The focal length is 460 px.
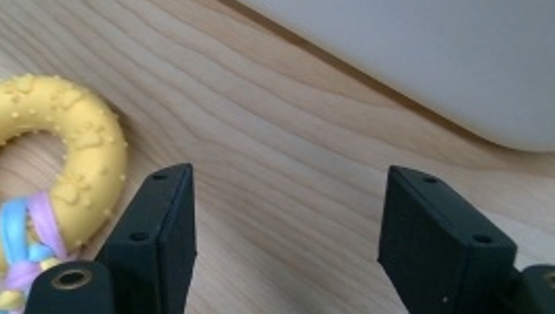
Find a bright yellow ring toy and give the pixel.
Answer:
(11, 170)

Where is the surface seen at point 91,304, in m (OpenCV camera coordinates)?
(-0.026, 0.020, 0.060)

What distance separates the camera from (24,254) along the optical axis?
121 mm

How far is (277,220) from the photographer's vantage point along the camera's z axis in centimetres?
14.8

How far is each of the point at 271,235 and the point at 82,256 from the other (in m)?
0.059

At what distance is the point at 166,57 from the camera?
0.587 feet

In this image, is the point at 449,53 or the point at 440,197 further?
the point at 449,53

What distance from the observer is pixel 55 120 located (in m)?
0.145

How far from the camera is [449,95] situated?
0.479ft

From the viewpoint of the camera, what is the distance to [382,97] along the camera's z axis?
0.558 feet

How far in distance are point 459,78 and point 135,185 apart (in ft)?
0.357

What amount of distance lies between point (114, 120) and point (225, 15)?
6.9 centimetres

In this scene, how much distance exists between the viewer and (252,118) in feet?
0.545

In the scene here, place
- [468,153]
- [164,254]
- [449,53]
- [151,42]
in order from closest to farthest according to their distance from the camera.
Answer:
[164,254], [449,53], [468,153], [151,42]

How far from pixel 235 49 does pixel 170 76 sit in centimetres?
2.8

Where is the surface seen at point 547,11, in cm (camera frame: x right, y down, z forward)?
(6.3, -3.4, 11.3)

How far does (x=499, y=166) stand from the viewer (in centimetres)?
15.7

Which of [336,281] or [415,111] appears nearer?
[336,281]
